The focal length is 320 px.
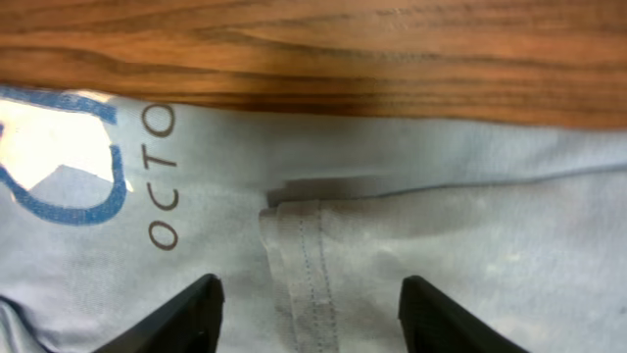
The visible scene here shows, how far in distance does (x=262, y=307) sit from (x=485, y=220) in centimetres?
10.6

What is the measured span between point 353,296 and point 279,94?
0.285 ft

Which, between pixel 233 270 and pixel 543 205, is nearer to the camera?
pixel 543 205

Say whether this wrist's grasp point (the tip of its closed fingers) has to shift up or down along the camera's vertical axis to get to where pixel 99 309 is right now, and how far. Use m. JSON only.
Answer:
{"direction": "down", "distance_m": 0.034}

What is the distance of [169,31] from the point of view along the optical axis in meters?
0.122

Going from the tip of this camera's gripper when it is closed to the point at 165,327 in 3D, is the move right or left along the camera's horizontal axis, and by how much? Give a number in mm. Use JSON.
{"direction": "left", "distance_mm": 28}

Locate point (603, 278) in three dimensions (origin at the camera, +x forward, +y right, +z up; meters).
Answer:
(0.131, 0.122, -0.043)

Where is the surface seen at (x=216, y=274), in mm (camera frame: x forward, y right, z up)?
(149, -44, -46)

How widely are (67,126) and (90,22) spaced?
0.045 m

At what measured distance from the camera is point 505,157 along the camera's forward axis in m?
0.121

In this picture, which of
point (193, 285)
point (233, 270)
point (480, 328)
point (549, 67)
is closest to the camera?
point (480, 328)

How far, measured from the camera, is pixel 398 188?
0.127m

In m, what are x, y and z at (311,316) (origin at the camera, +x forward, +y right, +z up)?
(0.133, 0.000, -0.059)

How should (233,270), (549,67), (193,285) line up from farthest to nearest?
(233,270) → (549,67) → (193,285)

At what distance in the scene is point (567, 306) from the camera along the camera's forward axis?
13.6cm

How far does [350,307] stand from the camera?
13.1 centimetres

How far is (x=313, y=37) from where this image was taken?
0.388 feet

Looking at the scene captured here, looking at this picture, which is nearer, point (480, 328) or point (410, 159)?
point (480, 328)

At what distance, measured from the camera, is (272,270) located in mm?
131

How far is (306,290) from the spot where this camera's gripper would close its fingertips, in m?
0.036

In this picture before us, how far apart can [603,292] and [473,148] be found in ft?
0.286

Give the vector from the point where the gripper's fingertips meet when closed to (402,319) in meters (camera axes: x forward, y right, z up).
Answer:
(0.000, 0.028, -0.008)

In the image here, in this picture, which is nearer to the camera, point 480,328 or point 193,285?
point 480,328

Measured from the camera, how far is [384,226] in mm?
123

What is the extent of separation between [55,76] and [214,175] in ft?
0.253

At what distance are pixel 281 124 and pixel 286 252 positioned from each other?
5.1cm

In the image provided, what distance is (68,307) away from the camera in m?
0.162
